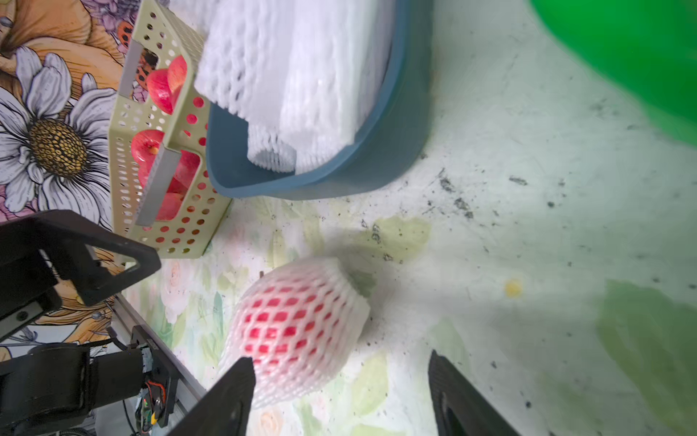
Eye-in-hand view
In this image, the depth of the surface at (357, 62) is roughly 4 in.
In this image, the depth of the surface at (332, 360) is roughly 5 in.
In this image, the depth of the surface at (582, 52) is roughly 4 in.
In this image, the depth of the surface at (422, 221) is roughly 6 in.
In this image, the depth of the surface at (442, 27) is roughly 6 in.
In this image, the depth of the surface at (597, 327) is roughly 4 in.
